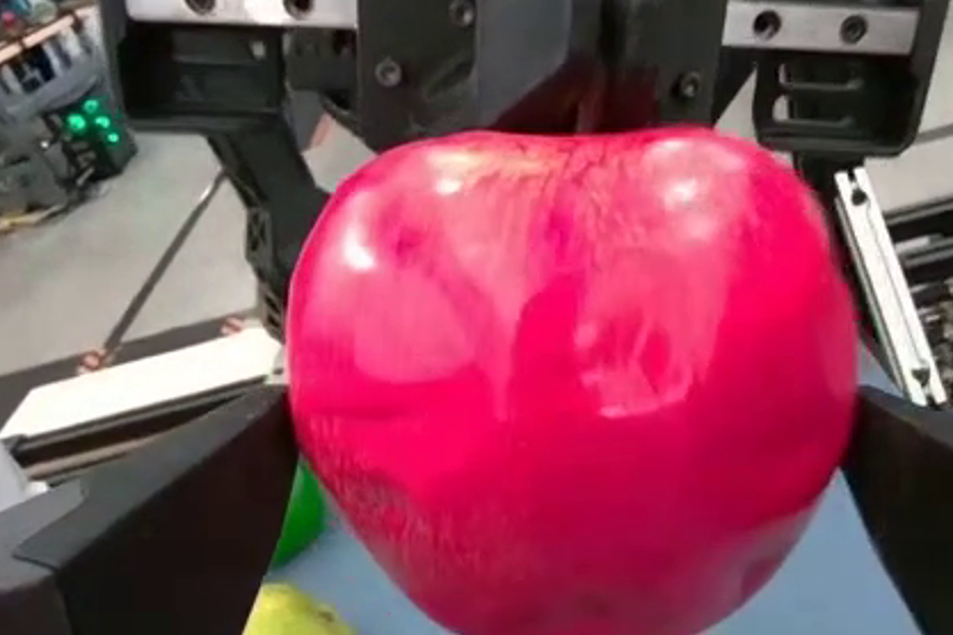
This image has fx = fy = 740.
Does the hand have to go higher or lower in its camera image to point at the glossy red fruit near <574, 318>?
Up.
